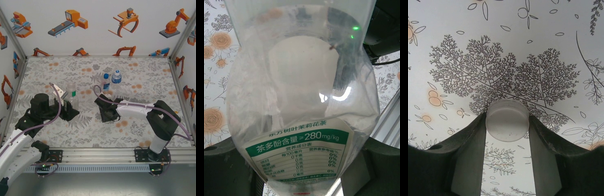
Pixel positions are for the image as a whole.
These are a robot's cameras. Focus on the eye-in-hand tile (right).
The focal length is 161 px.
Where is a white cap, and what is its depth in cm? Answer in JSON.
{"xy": [507, 119], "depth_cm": 13.6}
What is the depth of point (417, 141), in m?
0.174
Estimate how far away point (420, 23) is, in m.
0.114
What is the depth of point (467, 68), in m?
0.129
